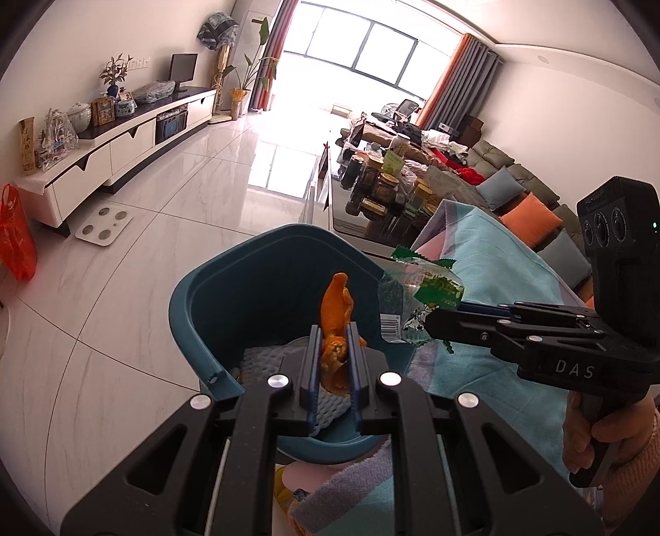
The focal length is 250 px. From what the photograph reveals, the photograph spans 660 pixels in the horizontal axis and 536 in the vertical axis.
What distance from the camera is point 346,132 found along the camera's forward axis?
1534 mm

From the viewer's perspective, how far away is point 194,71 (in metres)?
1.65

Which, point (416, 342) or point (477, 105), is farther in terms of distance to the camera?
point (477, 105)

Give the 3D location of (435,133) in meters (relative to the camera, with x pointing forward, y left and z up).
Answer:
(2.599, -1.244, 1.598)

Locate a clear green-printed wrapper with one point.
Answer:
[417,301]

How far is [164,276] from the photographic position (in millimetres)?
864

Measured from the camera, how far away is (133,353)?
60.4 centimetres

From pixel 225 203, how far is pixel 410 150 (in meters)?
1.68

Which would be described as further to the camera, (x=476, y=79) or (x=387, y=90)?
(x=387, y=90)

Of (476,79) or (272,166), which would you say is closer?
(272,166)

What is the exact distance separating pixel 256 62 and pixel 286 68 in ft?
5.70

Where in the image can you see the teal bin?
(194, 313)

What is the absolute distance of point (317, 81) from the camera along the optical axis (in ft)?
12.32

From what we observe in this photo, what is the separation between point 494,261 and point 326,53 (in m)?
5.06

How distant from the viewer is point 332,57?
351.6 cm

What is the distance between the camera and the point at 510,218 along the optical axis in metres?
1.66

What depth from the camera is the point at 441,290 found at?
14.3cm

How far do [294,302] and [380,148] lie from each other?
1.53 meters

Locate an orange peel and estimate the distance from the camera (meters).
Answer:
(336, 318), 0.140 meters

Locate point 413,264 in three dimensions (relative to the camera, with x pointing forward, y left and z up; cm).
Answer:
(15.0, -4.9, 0.1)
